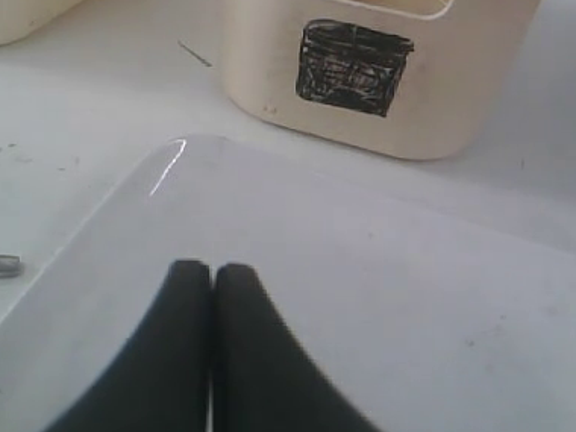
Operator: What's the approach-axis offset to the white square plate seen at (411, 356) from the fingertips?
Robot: 6.1in.
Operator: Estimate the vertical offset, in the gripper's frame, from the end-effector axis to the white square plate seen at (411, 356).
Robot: Down by 5.2in.
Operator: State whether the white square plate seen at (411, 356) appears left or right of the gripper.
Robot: Right.
